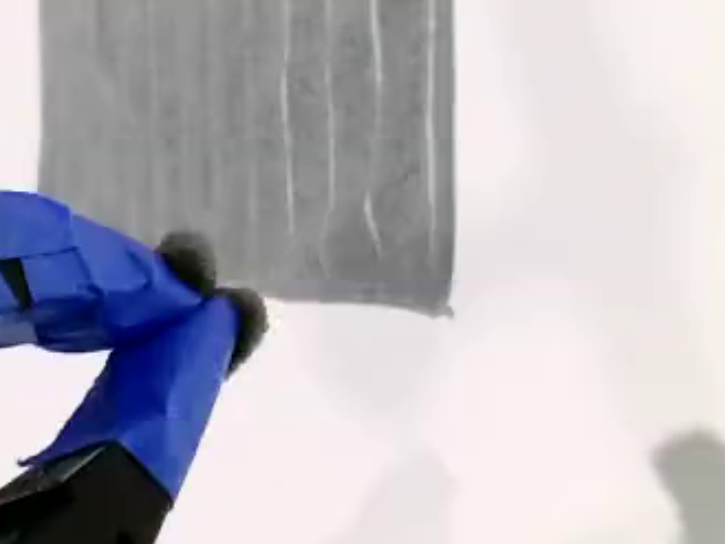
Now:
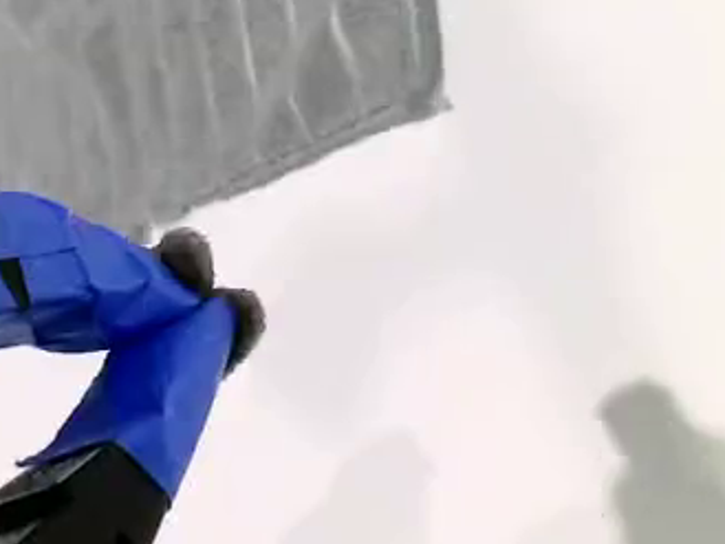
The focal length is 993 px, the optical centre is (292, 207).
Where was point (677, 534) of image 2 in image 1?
out of view
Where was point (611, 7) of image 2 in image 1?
[699, 35]
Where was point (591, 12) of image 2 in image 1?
[678, 37]
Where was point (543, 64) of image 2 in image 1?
[625, 86]
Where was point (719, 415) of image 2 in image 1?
out of view
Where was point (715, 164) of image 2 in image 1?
out of view
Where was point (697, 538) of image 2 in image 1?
out of view
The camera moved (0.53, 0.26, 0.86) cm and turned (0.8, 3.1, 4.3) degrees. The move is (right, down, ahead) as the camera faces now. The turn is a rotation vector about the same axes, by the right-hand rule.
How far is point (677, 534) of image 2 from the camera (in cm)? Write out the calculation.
Same point in image 1: out of view, so can't triangulate
Depth by eye ≈ 22.1 cm
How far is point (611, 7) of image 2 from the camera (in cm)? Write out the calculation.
Same point in image 1: (699, 35)
Lens distortion: small
Without the rotation = (699, 35) rotated by (-0.8, -3.1, -4.3) degrees = (624, 25)
Parallax in y = 25 - 7 = 18 px
Pixels from centre = 25 - 207 = -182 px
Depth = (focal length × move down - pixels from centre × move ahead) / parallax = (993 × 0.26 - (-182) × 0.86) / 18 = (258.18 - (-156.52)) / 18 = 414.7 / 18 = 23.0 cm
